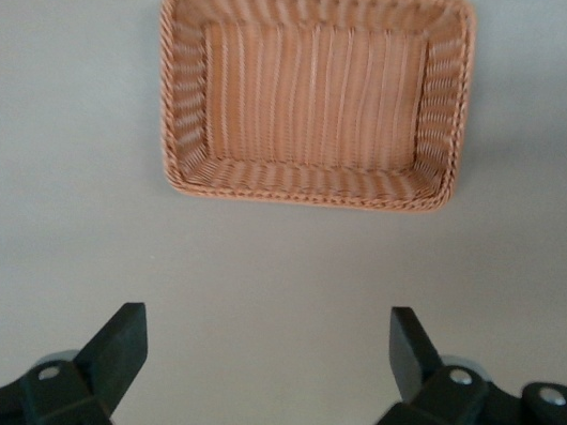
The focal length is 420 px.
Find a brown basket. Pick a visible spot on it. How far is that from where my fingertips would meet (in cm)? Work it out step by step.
Where the fingertips would meet: pixel (269, 329), depth ≈ 16.4 cm
Brown basket: pixel (309, 93), depth ≈ 52.2 cm
Forward = object depth - fingertip depth = 52.2 - 16.4 = 35.8 cm
Right of the fingertips ≈ 2.8 cm
Down from the fingertips ≈ -16.2 cm
Distance = √(forward² + right² + down²) = √(35.8² + 2.8² + (-16.2)²) = 39.4 cm
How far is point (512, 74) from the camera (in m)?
0.51
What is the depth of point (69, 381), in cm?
10.4
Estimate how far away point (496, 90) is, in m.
0.52
